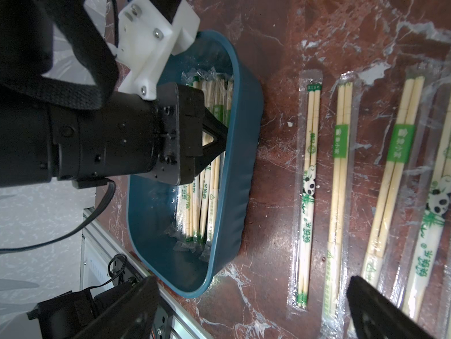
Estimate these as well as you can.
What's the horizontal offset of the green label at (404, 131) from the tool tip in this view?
Right 11.2 cm

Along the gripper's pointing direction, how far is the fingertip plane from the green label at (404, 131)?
Approx. 8.0 cm

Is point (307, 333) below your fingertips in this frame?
Yes

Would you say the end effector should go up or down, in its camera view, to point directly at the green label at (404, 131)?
Up

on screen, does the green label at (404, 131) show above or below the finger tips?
Above

